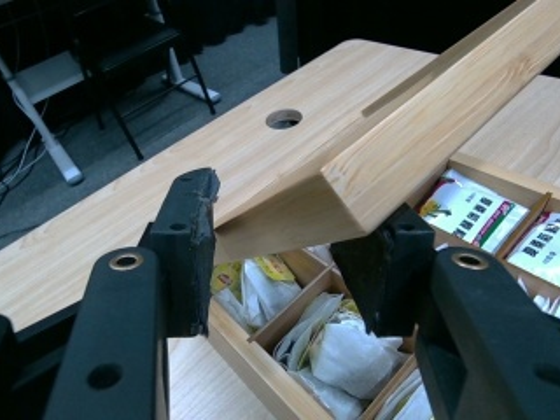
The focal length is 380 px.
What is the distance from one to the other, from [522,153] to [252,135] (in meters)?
0.300

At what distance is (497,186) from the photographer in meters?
0.287

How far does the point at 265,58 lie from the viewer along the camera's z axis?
87.59 inches

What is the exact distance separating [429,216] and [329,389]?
5.39 inches

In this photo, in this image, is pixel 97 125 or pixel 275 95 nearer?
pixel 275 95

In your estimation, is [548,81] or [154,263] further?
[548,81]

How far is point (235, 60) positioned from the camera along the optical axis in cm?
226.1

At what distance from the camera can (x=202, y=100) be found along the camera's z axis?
196.9 cm

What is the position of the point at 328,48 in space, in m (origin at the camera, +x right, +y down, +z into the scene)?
(0.165, -0.567, 1.344)

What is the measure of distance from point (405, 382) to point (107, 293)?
0.595ft

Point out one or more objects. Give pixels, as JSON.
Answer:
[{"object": "wooden lid", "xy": [436, 132]}]

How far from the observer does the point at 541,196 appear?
0.270m

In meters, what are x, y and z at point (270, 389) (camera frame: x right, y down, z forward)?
(-0.006, 0.095, 0.200)

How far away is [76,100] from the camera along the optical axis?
1.972 m

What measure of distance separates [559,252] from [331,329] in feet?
0.483

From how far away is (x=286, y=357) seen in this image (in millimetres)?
215

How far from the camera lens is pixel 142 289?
65 millimetres

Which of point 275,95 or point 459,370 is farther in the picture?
point 275,95
